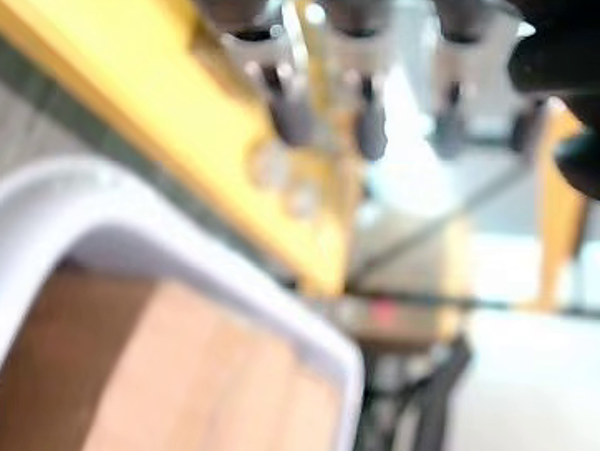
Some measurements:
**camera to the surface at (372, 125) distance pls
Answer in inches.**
5.5 inches

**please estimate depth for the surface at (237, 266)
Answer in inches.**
11.2 inches

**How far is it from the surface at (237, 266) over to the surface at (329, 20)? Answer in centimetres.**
19.6 centimetres

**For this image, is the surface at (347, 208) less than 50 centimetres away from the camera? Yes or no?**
no

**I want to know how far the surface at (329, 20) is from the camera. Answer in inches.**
4.0 inches

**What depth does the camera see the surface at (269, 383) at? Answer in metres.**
0.289 metres

